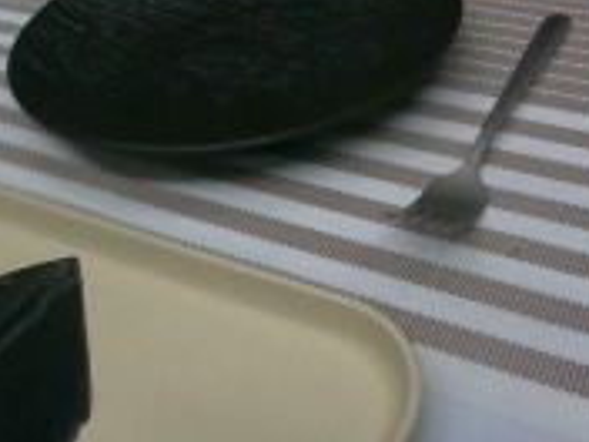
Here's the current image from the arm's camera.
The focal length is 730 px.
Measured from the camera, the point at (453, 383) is 20.6 cm away.
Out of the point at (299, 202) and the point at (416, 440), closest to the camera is the point at (416, 440).
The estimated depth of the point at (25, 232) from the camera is 27.5 cm.
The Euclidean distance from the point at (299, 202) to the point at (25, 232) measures 10.3 cm.
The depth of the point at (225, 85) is 32.7 cm.
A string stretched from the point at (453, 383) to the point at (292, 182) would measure 11.0 cm.
